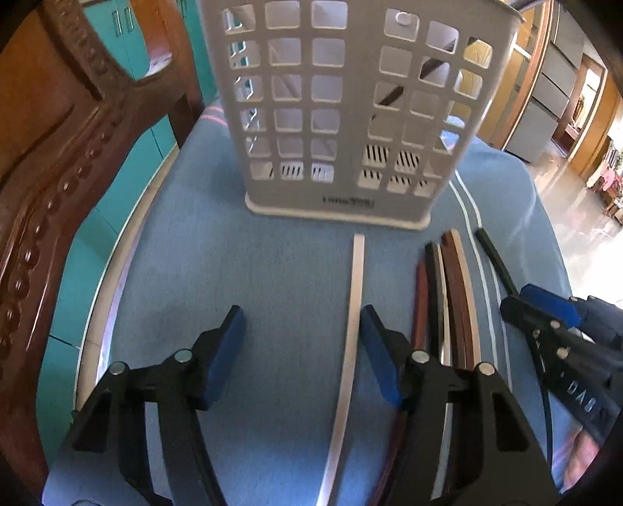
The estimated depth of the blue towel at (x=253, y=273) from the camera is 127 mm.
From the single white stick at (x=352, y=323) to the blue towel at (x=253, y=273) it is 58 mm.
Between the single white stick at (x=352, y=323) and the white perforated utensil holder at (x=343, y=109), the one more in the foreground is the white perforated utensil holder.
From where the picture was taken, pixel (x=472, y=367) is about 93 mm away.
